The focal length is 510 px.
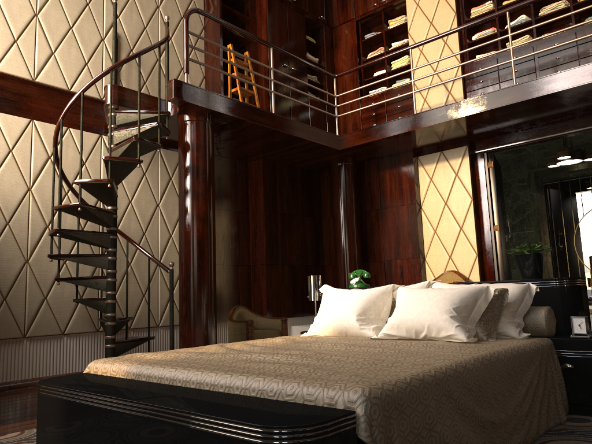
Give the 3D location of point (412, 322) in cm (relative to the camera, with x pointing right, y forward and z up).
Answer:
(56, 245, -48)

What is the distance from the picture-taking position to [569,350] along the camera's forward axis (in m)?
2.46

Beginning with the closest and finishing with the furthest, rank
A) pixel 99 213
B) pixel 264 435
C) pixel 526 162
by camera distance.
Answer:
pixel 264 435 < pixel 99 213 < pixel 526 162

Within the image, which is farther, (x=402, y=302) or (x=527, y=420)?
(x=402, y=302)

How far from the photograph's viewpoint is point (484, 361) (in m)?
1.85

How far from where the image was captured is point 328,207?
6.55 m

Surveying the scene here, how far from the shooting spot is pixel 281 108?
19.6 ft

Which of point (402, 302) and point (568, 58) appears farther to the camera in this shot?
point (568, 58)

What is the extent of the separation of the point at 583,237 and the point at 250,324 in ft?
14.5

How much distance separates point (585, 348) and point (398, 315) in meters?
0.88

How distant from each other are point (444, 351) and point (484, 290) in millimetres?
553

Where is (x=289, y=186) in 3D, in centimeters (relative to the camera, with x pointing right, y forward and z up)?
(-7, 620, 43)

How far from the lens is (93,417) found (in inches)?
65.4

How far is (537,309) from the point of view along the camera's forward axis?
263cm

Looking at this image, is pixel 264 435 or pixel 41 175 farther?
pixel 41 175

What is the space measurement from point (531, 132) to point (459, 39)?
1.36 m

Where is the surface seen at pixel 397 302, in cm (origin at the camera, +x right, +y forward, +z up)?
(52, 263, -41)

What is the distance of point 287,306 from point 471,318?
365cm

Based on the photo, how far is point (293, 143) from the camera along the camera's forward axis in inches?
212

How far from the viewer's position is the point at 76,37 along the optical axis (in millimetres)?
4628

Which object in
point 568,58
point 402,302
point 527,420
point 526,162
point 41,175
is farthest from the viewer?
point 526,162

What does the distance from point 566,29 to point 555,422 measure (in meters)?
3.38

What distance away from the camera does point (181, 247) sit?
13.9ft
